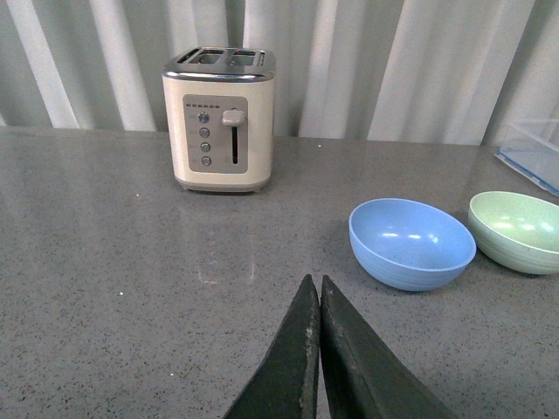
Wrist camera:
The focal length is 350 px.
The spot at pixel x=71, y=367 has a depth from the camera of 28.6 centimeters.
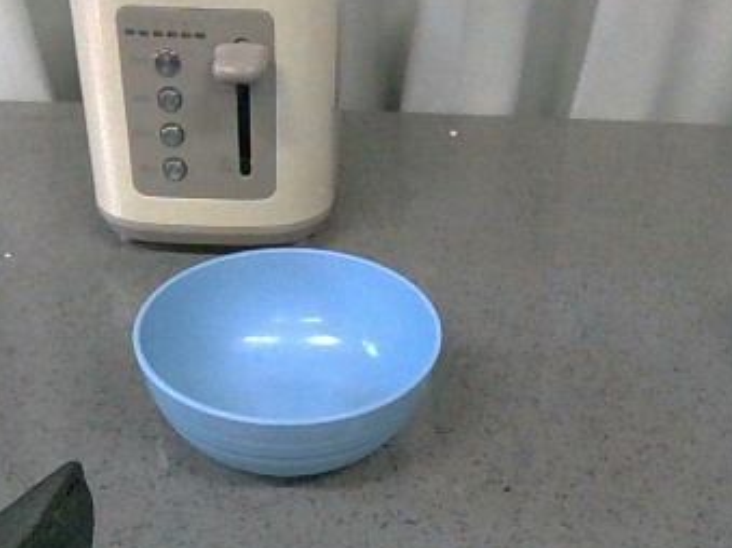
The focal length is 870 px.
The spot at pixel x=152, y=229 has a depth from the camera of 52.4 centimeters.
